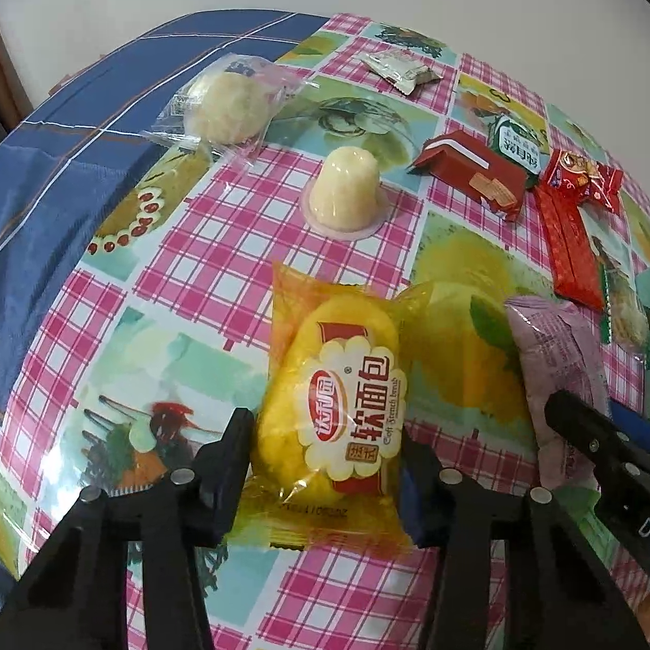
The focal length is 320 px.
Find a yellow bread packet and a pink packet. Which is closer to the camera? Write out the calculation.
Yellow bread packet: at (329, 422), depth ~ 8.6 cm
Pink packet: at (560, 350), depth ~ 11.9 cm
Compare the depths: 8.6 < 11.9
Answer: yellow bread packet
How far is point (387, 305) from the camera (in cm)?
10.8
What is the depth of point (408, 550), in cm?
11.3
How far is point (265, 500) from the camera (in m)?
0.088
